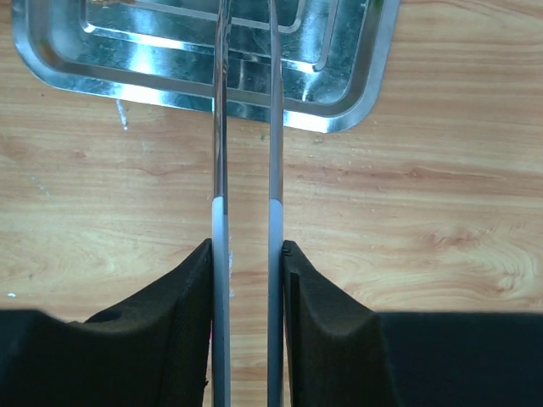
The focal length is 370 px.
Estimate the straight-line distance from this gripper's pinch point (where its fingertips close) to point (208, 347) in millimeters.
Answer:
47

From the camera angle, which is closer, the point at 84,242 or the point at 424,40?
the point at 424,40

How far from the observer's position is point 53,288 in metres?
0.31

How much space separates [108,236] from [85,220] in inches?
0.85

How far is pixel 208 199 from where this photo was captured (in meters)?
0.29

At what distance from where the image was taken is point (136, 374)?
5.4cm

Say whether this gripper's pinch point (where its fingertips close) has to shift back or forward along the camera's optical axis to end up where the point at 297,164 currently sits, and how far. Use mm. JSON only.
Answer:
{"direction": "forward", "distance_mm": 136}

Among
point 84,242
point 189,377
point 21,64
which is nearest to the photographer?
point 189,377

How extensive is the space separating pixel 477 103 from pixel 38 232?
36.1 cm

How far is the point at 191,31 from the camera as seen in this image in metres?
0.26

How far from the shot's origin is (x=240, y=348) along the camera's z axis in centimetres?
32.7

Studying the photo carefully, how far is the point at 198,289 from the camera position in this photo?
0.318 feet

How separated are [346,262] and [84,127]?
23.4 cm

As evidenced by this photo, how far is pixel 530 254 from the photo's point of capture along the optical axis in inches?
12.28

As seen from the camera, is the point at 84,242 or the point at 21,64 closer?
the point at 21,64

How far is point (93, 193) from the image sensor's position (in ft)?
0.94

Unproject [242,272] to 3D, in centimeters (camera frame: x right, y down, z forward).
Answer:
(-2.5, 5.8, 30.8)

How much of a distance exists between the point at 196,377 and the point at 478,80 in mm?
286

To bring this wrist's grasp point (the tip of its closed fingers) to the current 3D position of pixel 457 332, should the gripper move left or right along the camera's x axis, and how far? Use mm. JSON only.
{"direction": "right", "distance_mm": 25}

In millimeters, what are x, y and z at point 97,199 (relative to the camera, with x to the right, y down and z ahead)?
(-138, -3, 288)

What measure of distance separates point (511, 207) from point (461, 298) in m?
0.09

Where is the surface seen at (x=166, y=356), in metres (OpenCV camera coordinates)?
(-0.018, 0.027, 0.063)

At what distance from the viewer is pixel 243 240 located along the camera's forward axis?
0.30 meters

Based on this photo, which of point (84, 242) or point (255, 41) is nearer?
point (255, 41)

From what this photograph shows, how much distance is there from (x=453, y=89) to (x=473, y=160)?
0.192ft

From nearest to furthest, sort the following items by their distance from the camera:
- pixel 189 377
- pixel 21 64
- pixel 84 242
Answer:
pixel 189 377
pixel 21 64
pixel 84 242

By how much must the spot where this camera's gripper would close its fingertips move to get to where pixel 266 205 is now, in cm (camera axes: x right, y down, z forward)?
(0.5, -1.7, 14.4)
